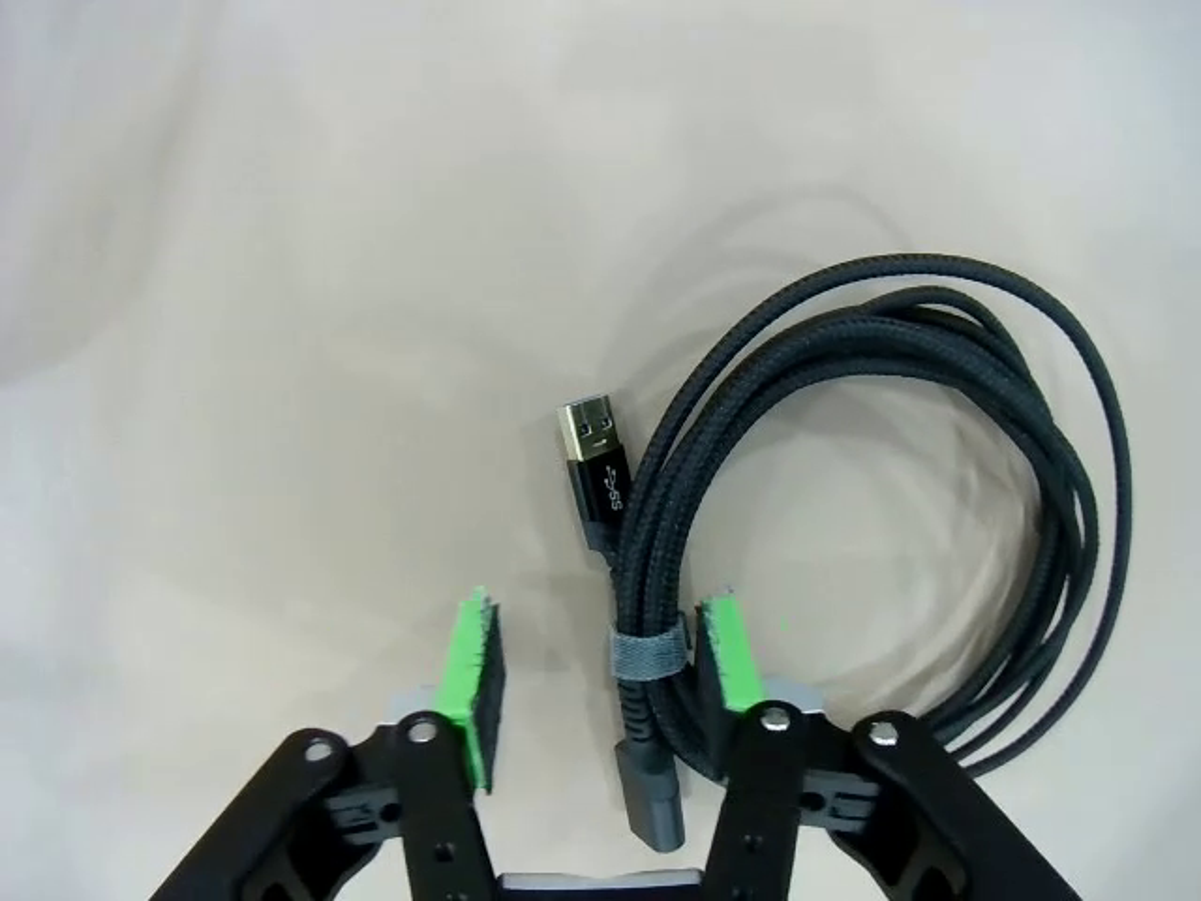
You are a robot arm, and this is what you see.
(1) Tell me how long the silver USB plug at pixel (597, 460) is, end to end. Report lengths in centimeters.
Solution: around 3.3 centimeters
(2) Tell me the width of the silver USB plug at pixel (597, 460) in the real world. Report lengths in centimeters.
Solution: around 1.3 centimeters
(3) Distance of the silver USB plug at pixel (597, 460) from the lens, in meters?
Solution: around 0.147 meters
